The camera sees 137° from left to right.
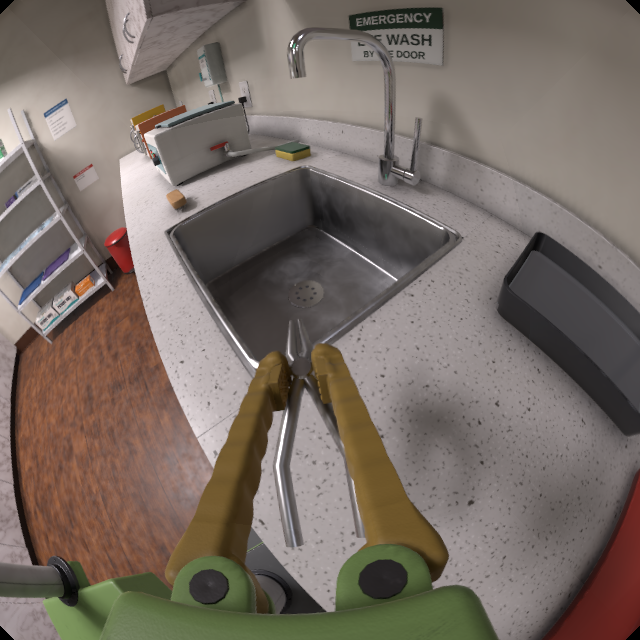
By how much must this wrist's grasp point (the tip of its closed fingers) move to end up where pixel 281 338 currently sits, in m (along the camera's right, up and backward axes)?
(-0.063, -0.005, -0.343)

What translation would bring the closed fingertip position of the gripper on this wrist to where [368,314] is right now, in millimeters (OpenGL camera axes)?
(68, 37, -134)

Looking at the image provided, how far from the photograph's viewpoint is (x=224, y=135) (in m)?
0.63

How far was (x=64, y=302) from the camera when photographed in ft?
5.12

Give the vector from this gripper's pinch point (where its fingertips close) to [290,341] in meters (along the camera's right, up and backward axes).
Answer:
(-0.008, 0.016, -0.012)

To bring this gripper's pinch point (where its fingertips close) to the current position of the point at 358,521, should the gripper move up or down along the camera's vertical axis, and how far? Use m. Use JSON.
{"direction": "down", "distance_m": 0.079}

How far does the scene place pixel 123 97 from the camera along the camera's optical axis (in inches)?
45.72

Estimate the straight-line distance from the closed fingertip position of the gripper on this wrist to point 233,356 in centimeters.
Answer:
14.7

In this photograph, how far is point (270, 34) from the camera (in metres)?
0.49

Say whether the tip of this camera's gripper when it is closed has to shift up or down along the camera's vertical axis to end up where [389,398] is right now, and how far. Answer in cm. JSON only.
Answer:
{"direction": "down", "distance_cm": 4.6}

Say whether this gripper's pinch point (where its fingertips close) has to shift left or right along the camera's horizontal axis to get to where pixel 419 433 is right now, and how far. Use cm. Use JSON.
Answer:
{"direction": "right", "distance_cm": 10.4}

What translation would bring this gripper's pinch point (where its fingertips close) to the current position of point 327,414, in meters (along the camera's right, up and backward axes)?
(0.016, -0.025, 0.019)

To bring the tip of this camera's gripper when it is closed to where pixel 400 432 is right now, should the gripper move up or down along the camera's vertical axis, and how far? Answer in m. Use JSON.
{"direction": "down", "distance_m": 0.073}

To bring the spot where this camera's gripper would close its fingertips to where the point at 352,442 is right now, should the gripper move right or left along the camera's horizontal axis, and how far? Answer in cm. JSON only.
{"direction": "right", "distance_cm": 2.3}

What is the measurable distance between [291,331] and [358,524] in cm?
13.3

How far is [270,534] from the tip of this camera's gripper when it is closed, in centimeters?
15.8

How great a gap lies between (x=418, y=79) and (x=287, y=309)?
0.57 metres

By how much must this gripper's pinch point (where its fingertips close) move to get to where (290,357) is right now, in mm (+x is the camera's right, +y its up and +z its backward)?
(-8, 6, -5)

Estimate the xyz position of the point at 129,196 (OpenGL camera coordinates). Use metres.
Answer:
(-0.684, 0.443, -0.715)
